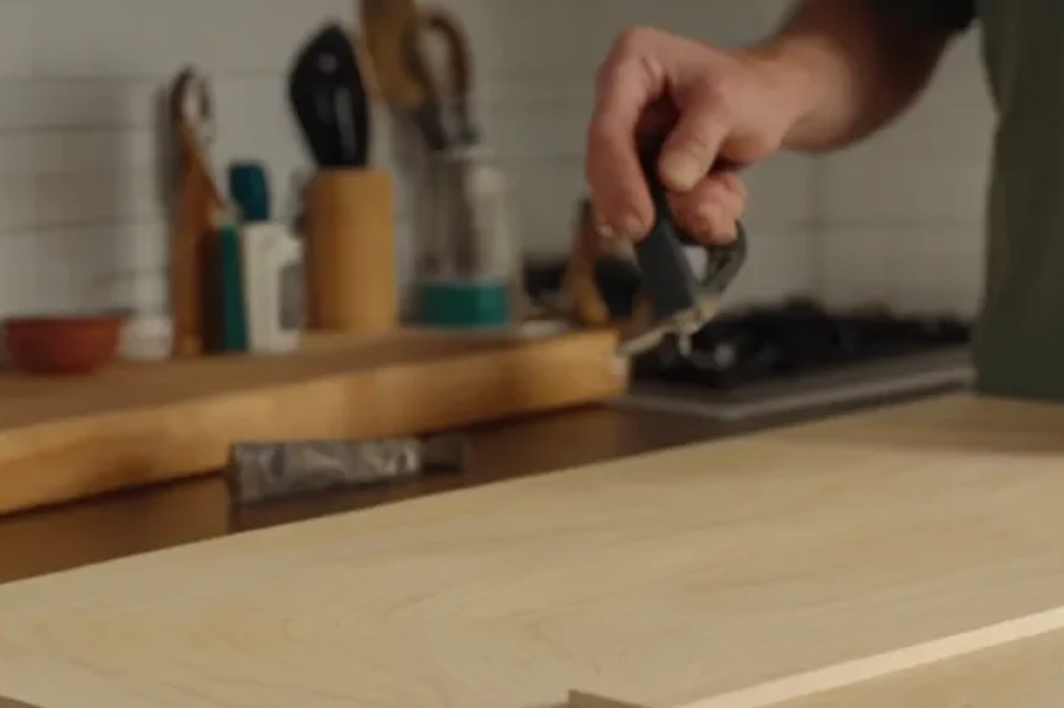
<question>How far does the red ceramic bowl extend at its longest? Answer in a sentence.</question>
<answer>The actual length of the red ceramic bowl is close to 0.4 ft.</answer>
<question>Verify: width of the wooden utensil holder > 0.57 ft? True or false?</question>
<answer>false</answer>
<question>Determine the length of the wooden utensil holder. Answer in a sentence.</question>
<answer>Judging from the image, the wooden utensil holder is about 0.6 ft long.</answer>
